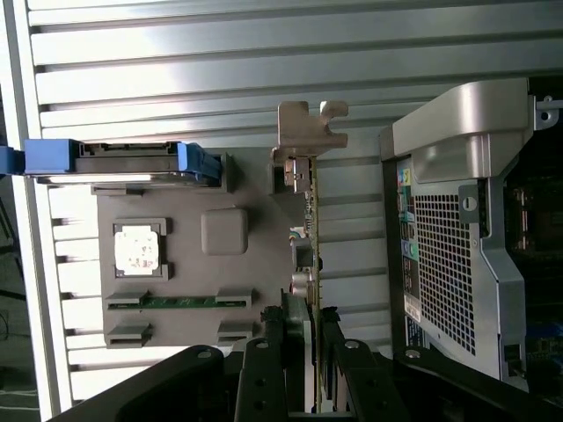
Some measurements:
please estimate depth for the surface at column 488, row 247 21.8 cm.
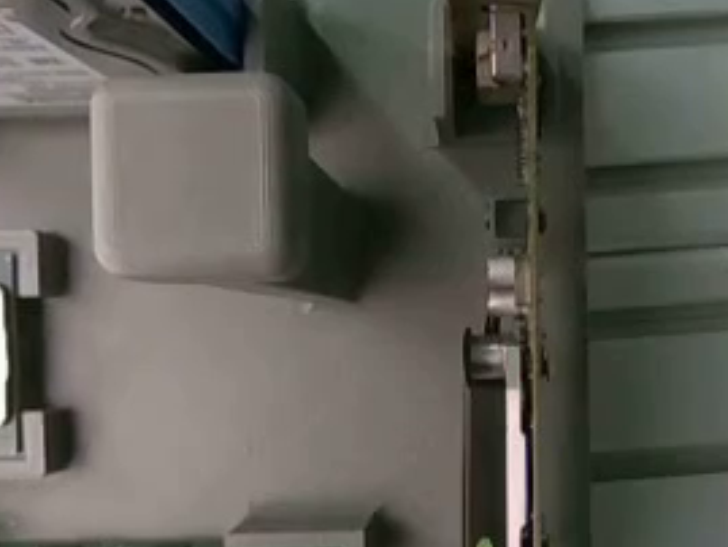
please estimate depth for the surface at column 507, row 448 21.2 cm.
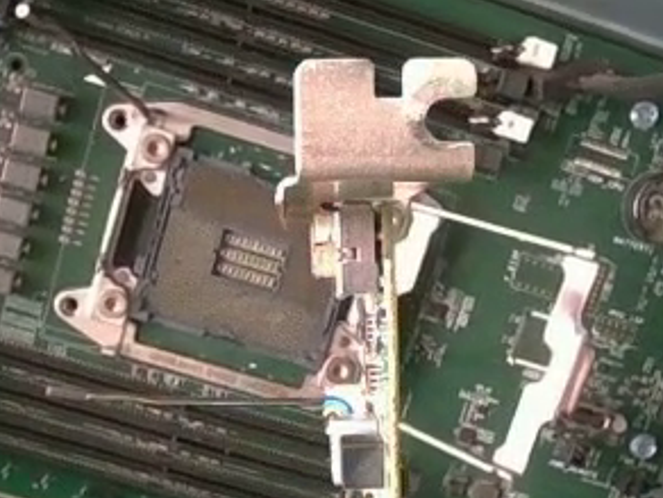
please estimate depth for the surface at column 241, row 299 26.4 cm.
